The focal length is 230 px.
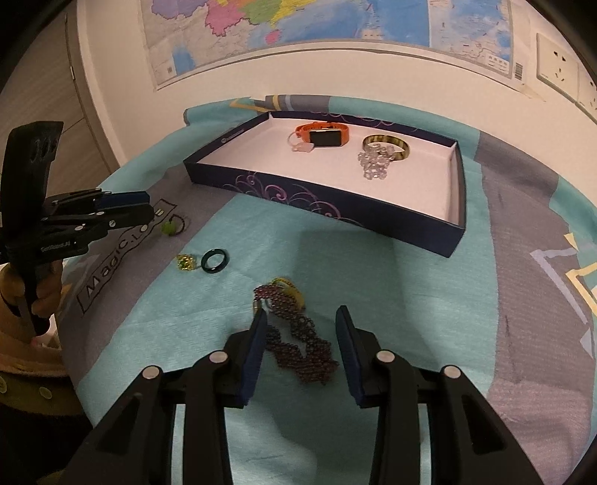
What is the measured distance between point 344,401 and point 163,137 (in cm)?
95.5

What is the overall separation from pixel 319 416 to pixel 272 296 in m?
0.076

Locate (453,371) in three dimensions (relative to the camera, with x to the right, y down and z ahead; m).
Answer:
(0.056, 0.041, 0.062)

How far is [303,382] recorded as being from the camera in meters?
0.110

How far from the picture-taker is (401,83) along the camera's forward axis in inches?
10.00

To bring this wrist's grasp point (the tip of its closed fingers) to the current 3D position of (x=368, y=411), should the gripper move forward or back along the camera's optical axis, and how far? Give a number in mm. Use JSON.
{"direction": "back", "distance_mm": 34}

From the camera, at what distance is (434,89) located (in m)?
0.232

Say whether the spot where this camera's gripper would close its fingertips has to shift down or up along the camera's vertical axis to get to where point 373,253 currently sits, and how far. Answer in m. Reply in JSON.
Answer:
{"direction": "up", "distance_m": 0.040}

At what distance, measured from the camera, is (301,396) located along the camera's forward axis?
0.105m

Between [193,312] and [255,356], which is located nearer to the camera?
[255,356]

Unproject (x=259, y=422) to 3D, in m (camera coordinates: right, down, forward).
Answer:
(-0.022, 0.087, 0.097)

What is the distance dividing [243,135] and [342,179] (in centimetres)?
18.8

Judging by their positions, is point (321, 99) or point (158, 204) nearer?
point (158, 204)

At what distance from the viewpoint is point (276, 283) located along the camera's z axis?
0.148 m

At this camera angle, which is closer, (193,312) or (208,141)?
(193,312)

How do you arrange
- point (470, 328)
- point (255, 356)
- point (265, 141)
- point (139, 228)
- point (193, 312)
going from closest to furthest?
point (255, 356) → point (470, 328) → point (193, 312) → point (139, 228) → point (265, 141)

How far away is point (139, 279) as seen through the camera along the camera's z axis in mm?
167

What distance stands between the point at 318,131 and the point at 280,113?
0.395 ft

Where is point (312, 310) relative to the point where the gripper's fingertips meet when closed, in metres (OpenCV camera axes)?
(0.007, -0.005, 0.008)

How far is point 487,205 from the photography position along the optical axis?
0.590ft

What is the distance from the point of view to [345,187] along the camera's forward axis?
21.1cm

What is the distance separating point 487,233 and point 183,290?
0.267 metres

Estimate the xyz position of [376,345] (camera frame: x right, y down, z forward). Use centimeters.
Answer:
(3.1, 3.6, 8.5)

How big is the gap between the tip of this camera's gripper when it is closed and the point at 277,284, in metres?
0.031

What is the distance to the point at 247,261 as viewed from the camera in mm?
168

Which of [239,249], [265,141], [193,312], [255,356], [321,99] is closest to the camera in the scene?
[255,356]

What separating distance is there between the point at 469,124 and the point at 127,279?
1.597 ft
